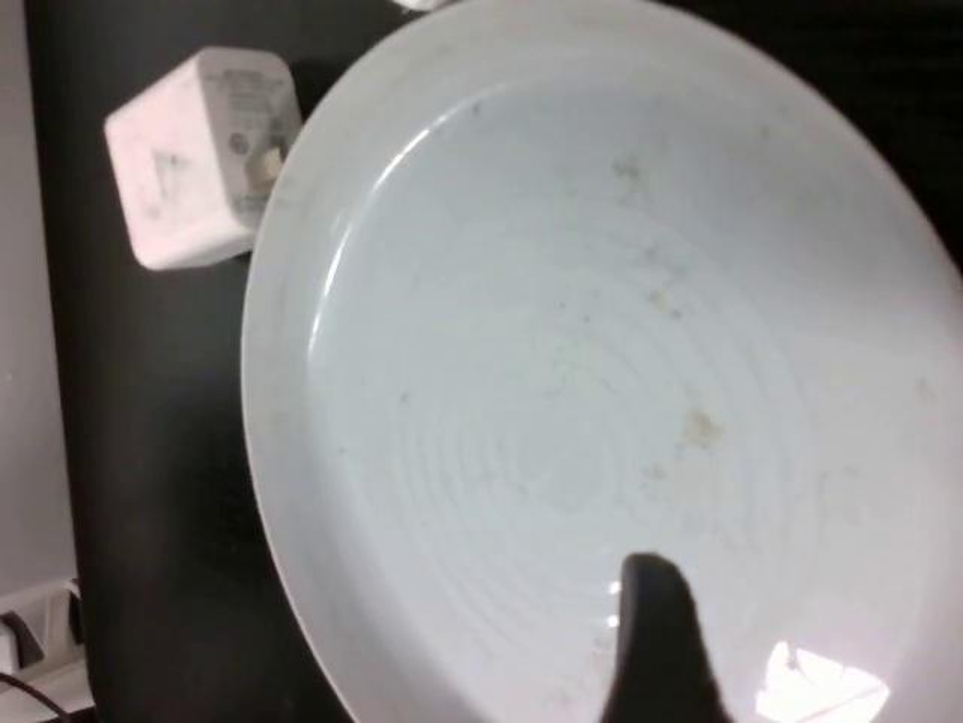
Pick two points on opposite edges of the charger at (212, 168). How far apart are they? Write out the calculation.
Physical span ≈ 4.9 cm
Edge pixels: (187, 60), (233, 255)
Apparent span = √((233 − 187)² + (255 − 60)²) = 200 px
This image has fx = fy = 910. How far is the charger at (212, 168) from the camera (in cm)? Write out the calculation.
Distance = focal length × physical span / apparent span = 910 × 4.9 / 200 = 22.3 cm
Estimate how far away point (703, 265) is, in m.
0.165
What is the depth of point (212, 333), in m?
0.283
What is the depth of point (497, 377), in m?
0.205
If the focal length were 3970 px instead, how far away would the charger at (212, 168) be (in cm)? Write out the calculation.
Distance = focal length × physical span / apparent span = 3970 × 4.9 / 200 = 97.3 cm
